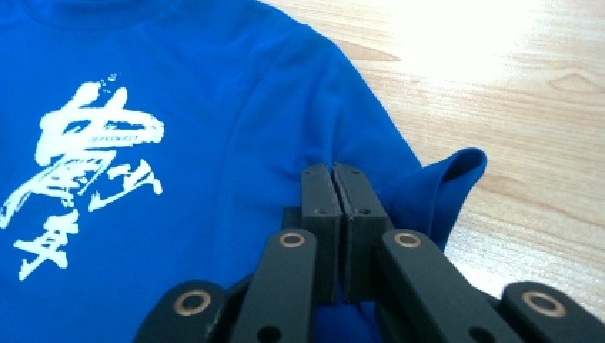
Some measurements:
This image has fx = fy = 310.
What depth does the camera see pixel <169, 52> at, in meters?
0.161 m
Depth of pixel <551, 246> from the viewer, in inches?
4.1 in
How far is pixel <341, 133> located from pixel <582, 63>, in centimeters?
12.1 cm
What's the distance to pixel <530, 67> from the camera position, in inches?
5.5 in
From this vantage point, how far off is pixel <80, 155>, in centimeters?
13.4 cm
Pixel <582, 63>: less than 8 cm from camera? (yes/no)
no
